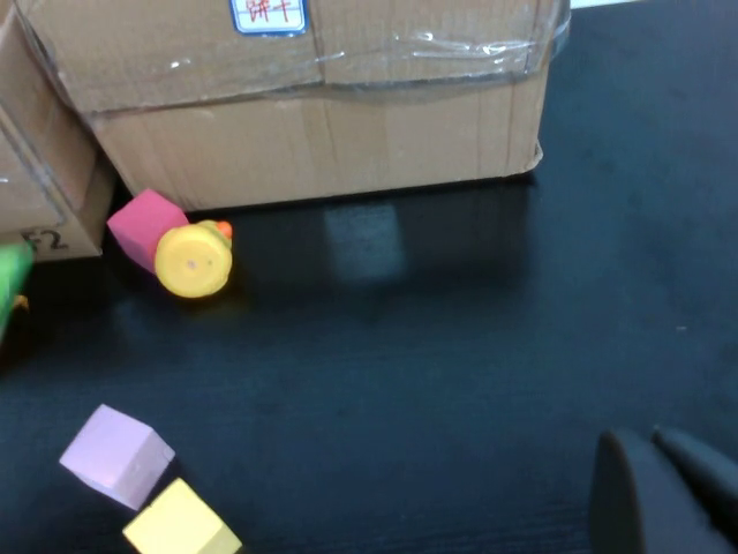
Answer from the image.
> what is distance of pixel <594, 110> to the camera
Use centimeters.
It's about 51.7 cm away.
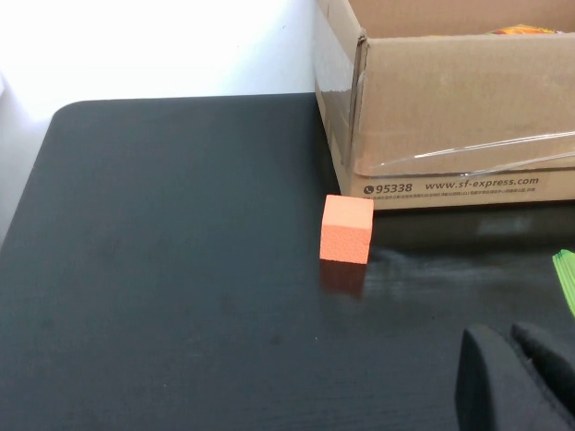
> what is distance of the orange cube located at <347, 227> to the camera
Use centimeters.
It's about 41.4 cm away.
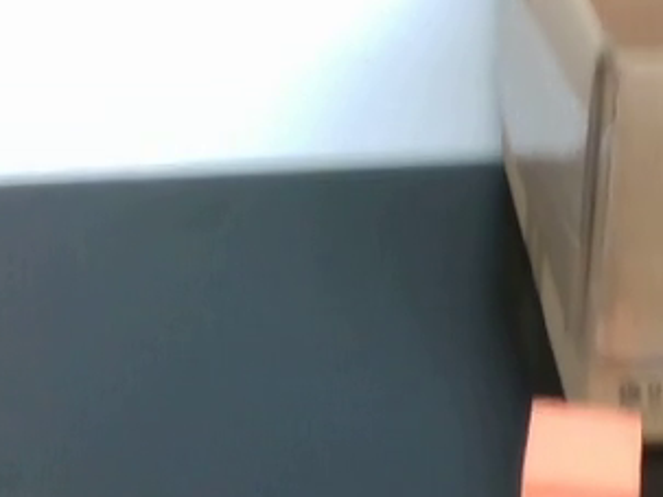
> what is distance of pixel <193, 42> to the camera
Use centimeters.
It's about 62.9 cm away.
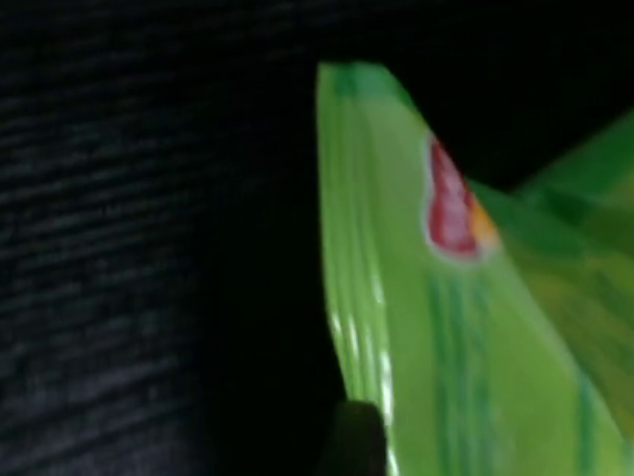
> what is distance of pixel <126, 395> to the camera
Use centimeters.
It's about 19.7 cm away.
